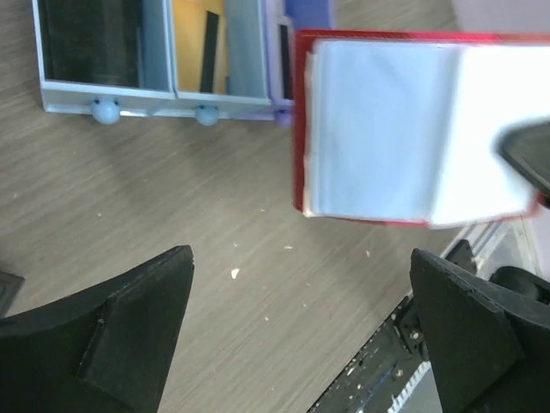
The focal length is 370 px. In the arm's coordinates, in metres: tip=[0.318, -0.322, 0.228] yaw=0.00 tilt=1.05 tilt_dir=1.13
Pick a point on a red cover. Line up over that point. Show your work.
Red cover: pixel (308, 36)
Going straight down, the gripper lands at: (154, 235)
Gap right in the image: about 0.020 m
Gap up in the image: about 0.103 m
Image right, in the arm's axes = (cos(yaw), sin(yaw)) = (cos(0.00), sin(0.00)) = (1.000, 0.000)
Image up, in the arm's axes = (-sin(yaw), cos(yaw)) = (0.000, 1.000)
Move = gap right * image right + gap up * image up = 0.020 * (1.000, 0.000) + 0.103 * (0.000, 1.000) = (0.020, 0.103) m
New position = tip + move = (0.318, -0.322) + (0.020, 0.103) = (0.338, -0.219) m
Length of the move = sqrt(0.020^2 + 0.103^2) = 0.105 m
Lined up before moving (within 0.02 m)? 0.105 >= 0.02, so no
